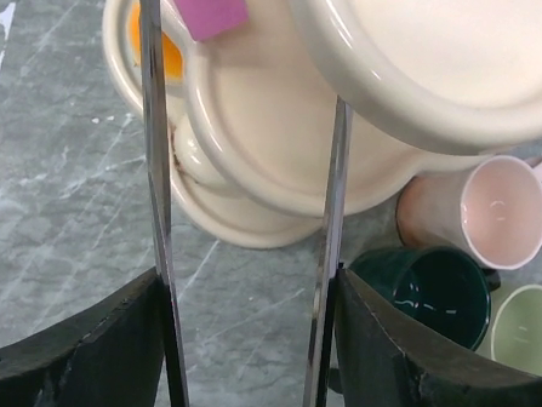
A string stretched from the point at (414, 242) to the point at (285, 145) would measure twenty centimetres.
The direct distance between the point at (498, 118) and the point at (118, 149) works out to twenty-eight centimetres.
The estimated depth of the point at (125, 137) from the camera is thirty-five centimetres.
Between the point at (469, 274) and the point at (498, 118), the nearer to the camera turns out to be the point at (498, 118).
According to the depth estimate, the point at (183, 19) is twenty-two centimetres from the camera.
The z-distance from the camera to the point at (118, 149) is thirty-five centimetres.
